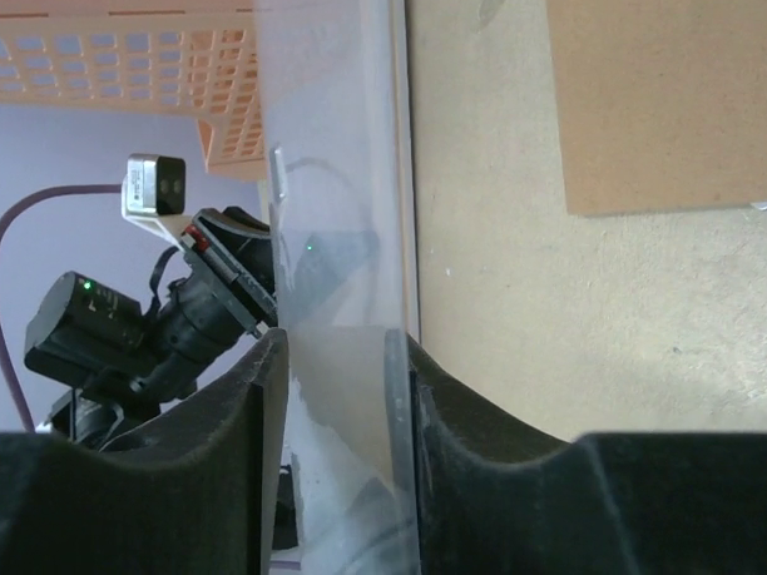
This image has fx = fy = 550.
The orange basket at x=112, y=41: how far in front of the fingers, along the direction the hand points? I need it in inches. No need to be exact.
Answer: The orange basket at x=112, y=41 is 10 in ahead.
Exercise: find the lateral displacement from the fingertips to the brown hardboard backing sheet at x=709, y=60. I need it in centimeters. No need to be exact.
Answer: It's 11 cm to the right.
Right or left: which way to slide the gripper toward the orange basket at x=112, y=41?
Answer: My answer: left.
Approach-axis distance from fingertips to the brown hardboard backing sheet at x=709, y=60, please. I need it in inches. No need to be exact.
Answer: The brown hardboard backing sheet at x=709, y=60 is 3 in ahead.
